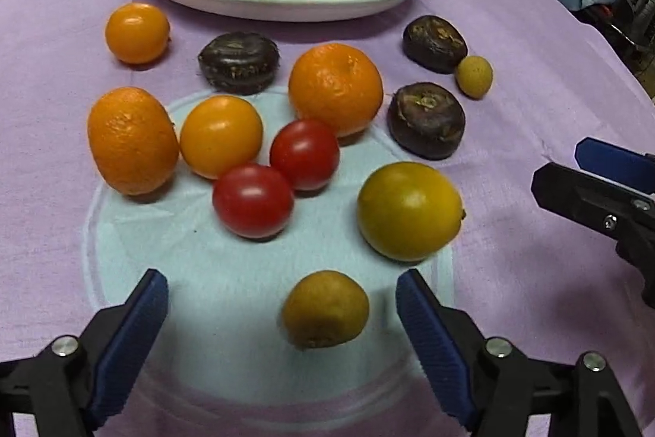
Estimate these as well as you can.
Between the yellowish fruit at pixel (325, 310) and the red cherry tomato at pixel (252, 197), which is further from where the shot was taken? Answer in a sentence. Between the yellowish fruit at pixel (325, 310) and the red cherry tomato at pixel (252, 197), the one that lies farther from the camera is the red cherry tomato.
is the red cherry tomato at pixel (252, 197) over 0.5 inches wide yes
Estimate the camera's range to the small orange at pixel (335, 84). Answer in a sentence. From where the picture was taken, the small orange at pixel (335, 84) is about 6.1 inches away.
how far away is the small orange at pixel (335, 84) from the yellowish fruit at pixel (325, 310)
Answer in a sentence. The straight-line distance between the yellowish fruit at pixel (325, 310) and the small orange at pixel (335, 84) is 3.7 inches.
